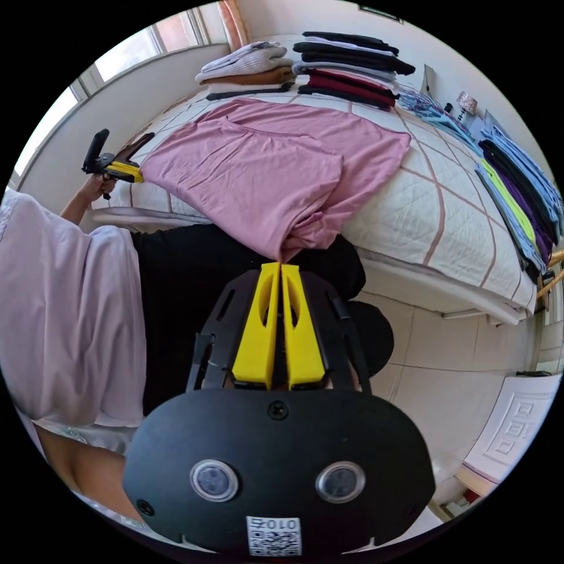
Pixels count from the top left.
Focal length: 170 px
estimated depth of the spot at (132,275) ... 21 cm.
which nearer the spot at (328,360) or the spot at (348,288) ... The spot at (328,360).
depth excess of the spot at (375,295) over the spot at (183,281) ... 51 cm.
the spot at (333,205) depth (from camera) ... 22 cm.
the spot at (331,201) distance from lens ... 22 cm.
